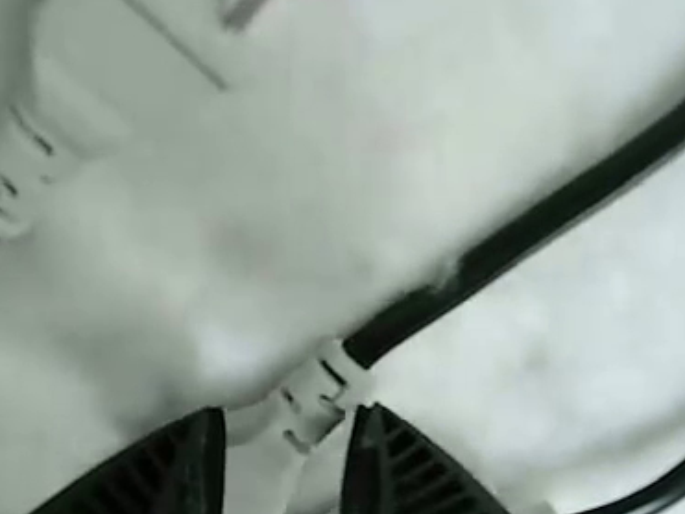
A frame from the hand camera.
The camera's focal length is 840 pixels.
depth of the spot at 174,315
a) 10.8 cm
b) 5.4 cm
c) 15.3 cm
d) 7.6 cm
a) 10.8 cm
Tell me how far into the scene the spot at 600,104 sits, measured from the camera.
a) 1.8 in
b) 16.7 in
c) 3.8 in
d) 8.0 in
c) 3.8 in
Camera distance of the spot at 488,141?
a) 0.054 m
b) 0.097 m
b) 0.097 m
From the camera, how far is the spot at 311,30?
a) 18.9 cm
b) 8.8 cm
b) 8.8 cm
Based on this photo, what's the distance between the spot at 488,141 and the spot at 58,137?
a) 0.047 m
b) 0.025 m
a) 0.047 m
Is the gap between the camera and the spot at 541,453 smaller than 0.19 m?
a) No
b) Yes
b) Yes
